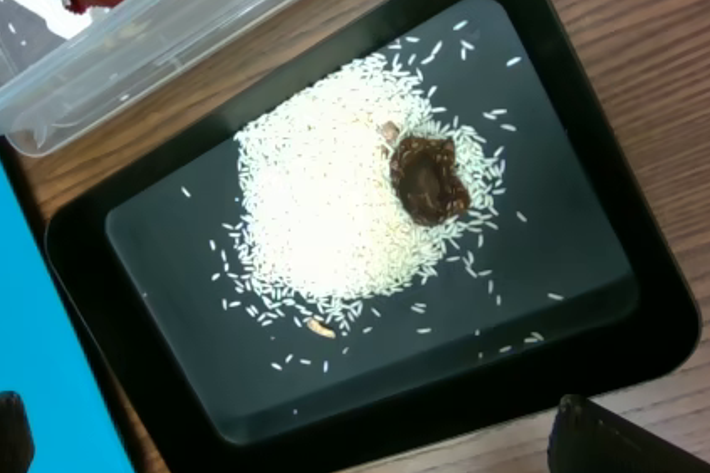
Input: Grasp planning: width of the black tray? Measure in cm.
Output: Approx. 27.7cm
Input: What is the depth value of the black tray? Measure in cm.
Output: Approx. 33.2cm
